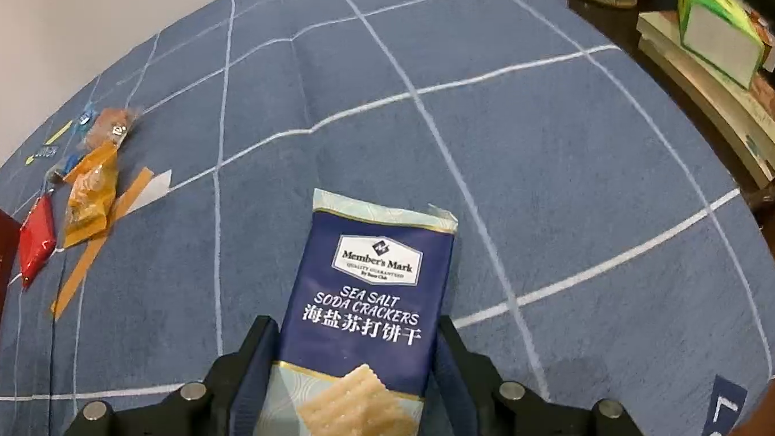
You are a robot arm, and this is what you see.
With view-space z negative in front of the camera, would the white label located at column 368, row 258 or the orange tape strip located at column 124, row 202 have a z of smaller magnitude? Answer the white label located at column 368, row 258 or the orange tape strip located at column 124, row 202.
the white label

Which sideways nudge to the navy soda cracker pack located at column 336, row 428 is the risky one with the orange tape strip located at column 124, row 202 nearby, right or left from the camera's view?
left

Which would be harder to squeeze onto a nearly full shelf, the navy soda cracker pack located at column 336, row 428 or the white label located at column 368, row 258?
the navy soda cracker pack

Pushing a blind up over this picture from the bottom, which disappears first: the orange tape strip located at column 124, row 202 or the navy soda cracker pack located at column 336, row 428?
the navy soda cracker pack

